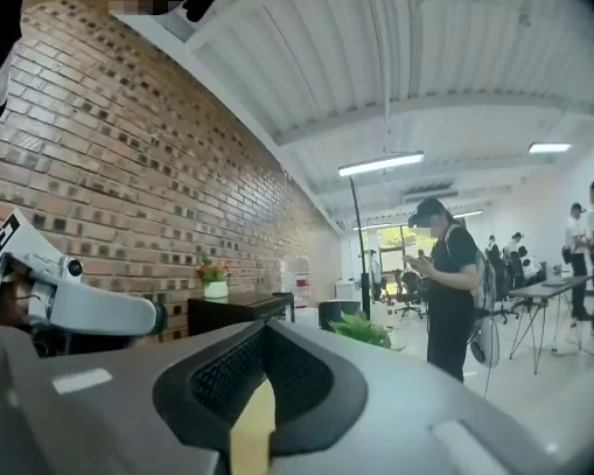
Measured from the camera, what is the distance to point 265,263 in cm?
151.9

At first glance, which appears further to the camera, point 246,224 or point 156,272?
point 246,224

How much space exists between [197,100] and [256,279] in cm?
138.6

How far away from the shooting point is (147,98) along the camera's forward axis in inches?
22.03

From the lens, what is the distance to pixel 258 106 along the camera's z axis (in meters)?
1.725

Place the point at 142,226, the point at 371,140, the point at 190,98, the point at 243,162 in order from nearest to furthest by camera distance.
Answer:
the point at 142,226, the point at 190,98, the point at 243,162, the point at 371,140

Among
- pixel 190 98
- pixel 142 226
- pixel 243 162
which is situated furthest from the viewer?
pixel 243 162

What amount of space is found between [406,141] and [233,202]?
2754 mm

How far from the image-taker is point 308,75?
4.607ft

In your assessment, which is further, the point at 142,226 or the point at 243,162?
the point at 243,162

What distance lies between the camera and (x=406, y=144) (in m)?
2.430

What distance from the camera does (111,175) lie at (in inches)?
17.54

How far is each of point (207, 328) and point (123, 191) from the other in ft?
2.265

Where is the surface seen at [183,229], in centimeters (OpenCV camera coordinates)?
(-56.9, -4.3, 78.0)

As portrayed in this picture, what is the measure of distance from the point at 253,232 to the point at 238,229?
20.0cm

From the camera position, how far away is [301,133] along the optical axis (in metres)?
2.056

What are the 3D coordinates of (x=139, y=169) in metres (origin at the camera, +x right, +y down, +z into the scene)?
(-0.678, -0.304, 0.563)

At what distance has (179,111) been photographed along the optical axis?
2.483 feet

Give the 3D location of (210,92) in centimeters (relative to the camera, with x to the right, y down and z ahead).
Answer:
(-61.6, -110.9, 101.2)

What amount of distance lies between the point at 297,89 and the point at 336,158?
1.440 metres

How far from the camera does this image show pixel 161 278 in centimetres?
63.5

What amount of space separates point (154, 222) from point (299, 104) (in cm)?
197.0

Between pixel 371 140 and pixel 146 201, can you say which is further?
pixel 371 140
